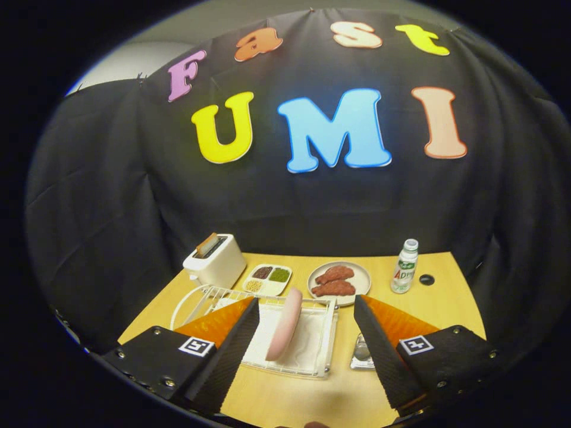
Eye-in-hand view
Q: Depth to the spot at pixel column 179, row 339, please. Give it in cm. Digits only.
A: 6.6
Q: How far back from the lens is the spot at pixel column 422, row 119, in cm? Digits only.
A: 43.3
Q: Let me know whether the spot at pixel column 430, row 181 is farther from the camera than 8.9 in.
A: Yes.
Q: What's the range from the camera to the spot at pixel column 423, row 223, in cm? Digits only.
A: 58.0
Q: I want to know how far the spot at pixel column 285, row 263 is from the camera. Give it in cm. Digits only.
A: 75.9
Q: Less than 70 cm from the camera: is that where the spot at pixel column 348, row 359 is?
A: Yes.
